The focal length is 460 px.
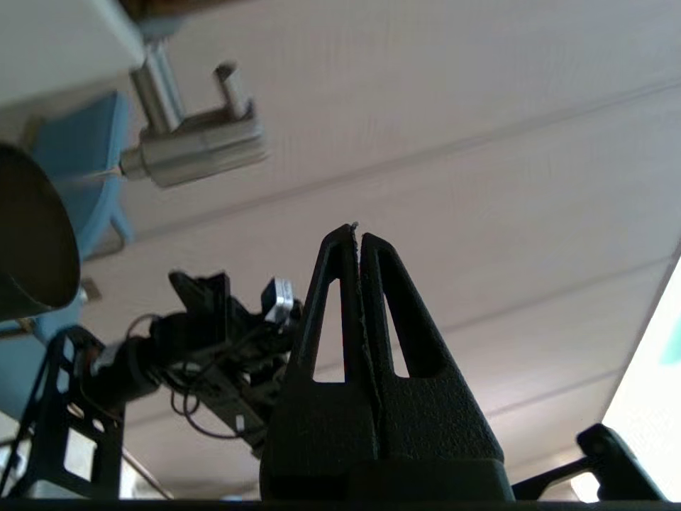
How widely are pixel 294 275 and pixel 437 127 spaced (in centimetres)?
61.4

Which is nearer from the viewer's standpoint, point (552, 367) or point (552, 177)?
point (552, 177)

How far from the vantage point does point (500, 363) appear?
2.06 meters

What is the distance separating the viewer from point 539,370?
2163mm

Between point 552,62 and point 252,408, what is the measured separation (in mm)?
1204

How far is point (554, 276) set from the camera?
1813 mm

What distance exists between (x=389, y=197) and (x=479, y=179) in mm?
290

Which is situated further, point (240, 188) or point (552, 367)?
point (552, 367)

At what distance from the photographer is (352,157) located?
4.360 feet

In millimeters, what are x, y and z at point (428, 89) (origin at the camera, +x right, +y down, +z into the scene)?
(235, -444, 1266)

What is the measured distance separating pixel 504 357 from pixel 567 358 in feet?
1.10

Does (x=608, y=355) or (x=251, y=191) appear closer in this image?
(x=251, y=191)

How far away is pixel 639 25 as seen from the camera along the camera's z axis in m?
1.30

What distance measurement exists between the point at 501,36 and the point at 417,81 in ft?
0.77

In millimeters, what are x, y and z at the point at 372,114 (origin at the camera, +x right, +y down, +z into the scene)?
(84, -379, 1267)

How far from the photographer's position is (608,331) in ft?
6.93

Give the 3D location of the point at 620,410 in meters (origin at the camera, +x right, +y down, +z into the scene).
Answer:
(1.494, 0.830, 2.572)

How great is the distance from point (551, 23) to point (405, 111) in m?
0.42

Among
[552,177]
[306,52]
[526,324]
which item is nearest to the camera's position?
[306,52]

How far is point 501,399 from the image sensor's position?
7.316 feet

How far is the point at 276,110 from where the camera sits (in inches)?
47.17

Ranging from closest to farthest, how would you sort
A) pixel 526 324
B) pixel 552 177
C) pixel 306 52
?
pixel 306 52 < pixel 552 177 < pixel 526 324

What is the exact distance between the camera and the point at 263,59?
111.9 cm
